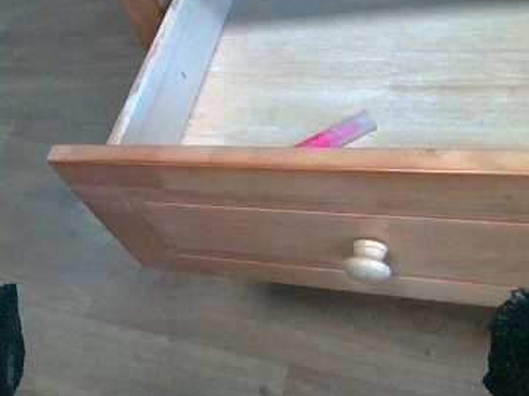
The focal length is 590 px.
If a curtain were drawn across the photo starting from the left edge, would the drawer at (436, 242) be hidden before the centre is?
Answer:
No.
Which of the marker at (336, 131) or the knob at (369, 259) survives longer if the picture is cropped upward from its bottom?
Answer:
The marker.
